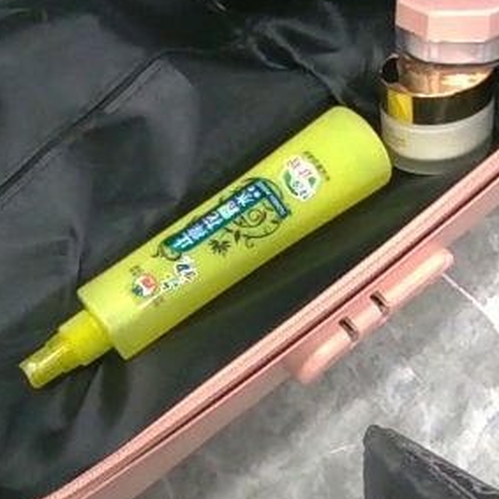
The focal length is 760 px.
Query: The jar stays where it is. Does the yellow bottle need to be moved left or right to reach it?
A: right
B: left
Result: A
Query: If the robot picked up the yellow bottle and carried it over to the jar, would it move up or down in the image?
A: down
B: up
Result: B
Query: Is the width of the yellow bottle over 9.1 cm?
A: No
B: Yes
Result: A
